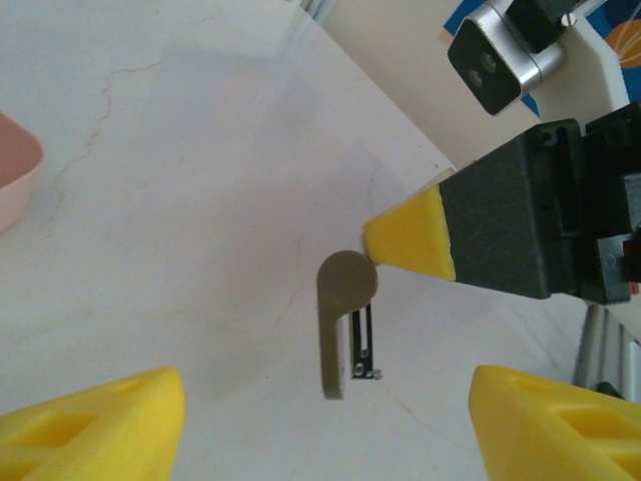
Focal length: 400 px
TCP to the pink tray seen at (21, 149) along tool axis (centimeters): 12.6
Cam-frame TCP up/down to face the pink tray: up
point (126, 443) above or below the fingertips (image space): below
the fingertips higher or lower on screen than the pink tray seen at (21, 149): lower
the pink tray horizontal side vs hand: left
